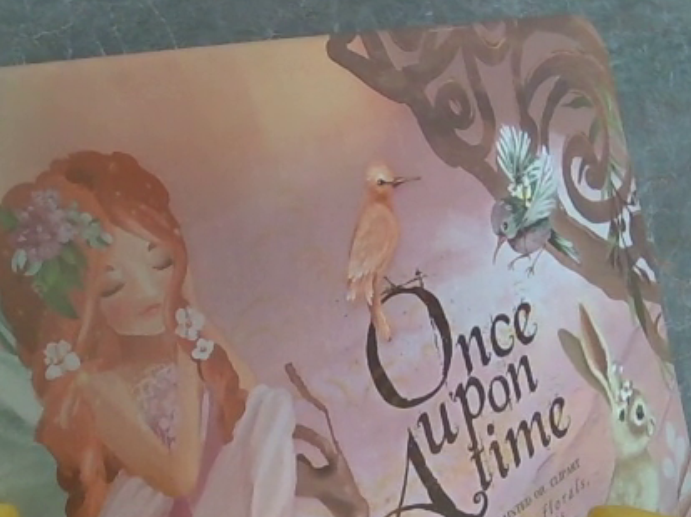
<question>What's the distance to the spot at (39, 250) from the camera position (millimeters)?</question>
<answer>Looks like 107 millimeters.</answer>
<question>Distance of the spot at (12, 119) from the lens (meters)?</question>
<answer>Maybe 0.11 meters.</answer>
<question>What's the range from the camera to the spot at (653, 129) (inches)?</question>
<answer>About 16 inches from the camera.</answer>
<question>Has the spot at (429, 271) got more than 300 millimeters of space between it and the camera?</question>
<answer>No</answer>
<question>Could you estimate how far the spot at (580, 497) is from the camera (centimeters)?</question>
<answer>18 centimeters, roughly.</answer>
